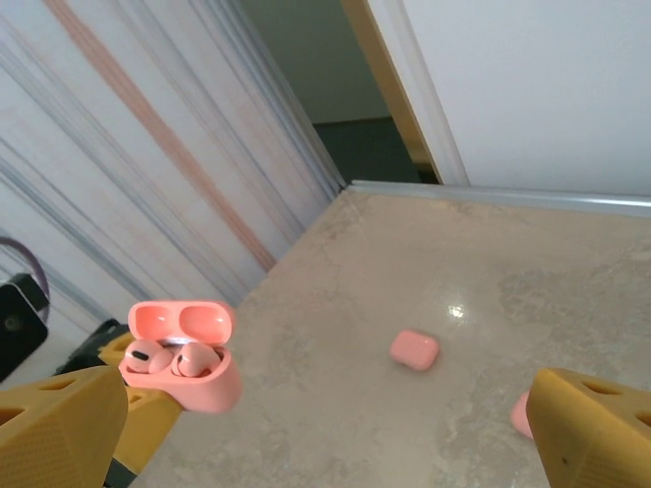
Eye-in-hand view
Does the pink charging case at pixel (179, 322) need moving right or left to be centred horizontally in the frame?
Right.

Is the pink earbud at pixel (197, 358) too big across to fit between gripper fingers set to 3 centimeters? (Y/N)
N.

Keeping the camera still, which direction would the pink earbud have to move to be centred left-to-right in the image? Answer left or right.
Right.

